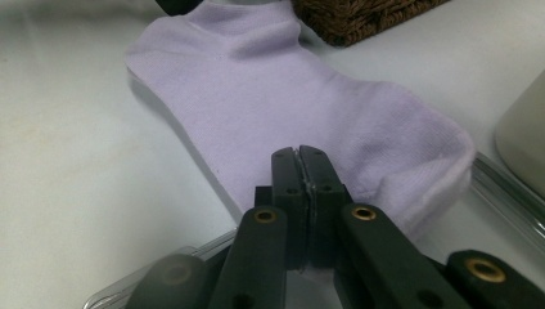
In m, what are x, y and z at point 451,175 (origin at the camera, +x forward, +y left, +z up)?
(0.081, -0.052, -0.006)

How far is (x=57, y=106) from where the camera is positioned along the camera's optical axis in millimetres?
157

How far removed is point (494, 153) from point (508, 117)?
0.055 ft

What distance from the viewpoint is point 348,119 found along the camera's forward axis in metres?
0.111

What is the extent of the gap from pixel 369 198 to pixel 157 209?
3.43 inches

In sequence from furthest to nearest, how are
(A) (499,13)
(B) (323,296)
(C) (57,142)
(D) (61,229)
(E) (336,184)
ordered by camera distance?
(A) (499,13)
(C) (57,142)
(D) (61,229)
(B) (323,296)
(E) (336,184)

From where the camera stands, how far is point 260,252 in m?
0.056

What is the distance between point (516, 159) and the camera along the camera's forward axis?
0.379ft

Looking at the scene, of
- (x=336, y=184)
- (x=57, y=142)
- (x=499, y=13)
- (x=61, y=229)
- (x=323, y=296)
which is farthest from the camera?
(x=499, y=13)

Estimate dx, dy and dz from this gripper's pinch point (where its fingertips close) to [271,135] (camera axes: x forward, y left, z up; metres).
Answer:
(0.009, 0.009, 0.014)

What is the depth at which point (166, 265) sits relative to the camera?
55 millimetres

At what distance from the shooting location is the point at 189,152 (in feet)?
0.431

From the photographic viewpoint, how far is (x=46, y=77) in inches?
6.71

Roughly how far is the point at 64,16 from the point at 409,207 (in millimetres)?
258

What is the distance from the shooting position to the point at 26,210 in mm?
124

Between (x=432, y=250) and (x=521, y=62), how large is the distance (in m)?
0.130

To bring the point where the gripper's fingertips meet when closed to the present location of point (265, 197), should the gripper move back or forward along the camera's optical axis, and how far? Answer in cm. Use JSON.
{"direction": "back", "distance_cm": 3.0}

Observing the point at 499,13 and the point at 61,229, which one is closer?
the point at 61,229

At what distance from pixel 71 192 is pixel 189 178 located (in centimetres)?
5.5

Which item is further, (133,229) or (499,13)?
(499,13)

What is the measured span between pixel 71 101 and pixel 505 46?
0.255m

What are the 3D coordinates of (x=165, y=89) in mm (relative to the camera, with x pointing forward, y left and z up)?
(139, 53, 32)

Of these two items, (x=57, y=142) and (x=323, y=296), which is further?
(x=57, y=142)

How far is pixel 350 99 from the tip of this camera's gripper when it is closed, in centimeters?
4.0

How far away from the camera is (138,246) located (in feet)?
0.369

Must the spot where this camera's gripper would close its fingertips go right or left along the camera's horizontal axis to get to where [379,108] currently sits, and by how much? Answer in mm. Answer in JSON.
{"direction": "right", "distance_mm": 29}

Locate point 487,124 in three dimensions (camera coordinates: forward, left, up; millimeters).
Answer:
(135, -105, 14)
